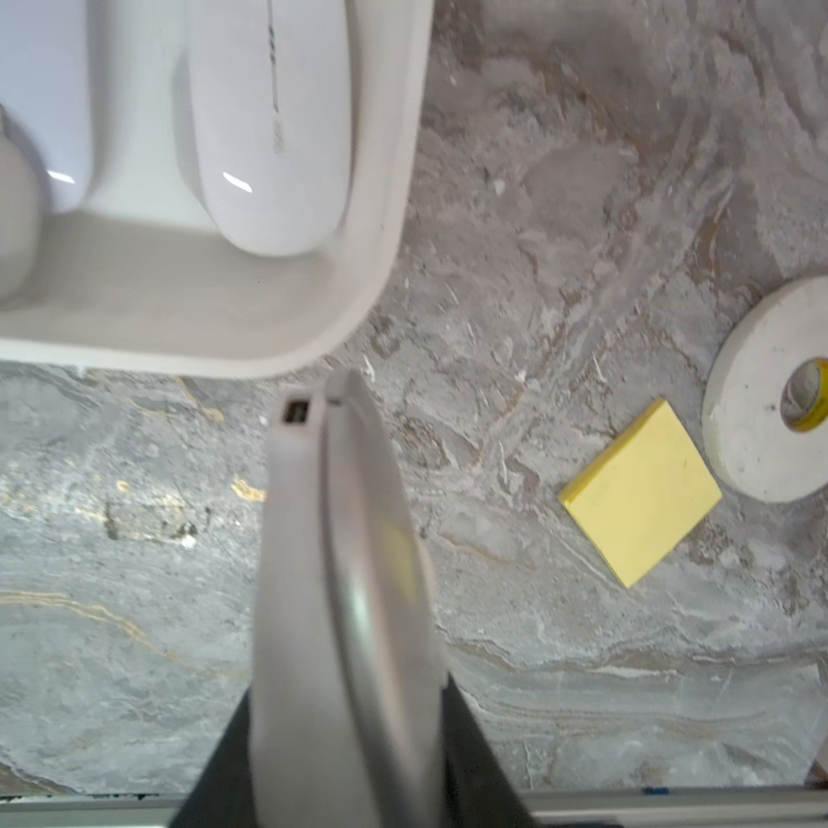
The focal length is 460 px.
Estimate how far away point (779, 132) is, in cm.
23.7
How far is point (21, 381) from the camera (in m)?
0.196
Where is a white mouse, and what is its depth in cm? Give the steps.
Location: (269, 50)
Edge pixels: (194, 129), (350, 125)
Size in pixels = √((350 − 194)² + (129 − 125)²) = 156 px
Actual size ≈ 5.5 cm
Depth = focal length × actual size / size in pixels = 460 × 5.5 / 156 = 16.2 cm
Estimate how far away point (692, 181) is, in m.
0.234
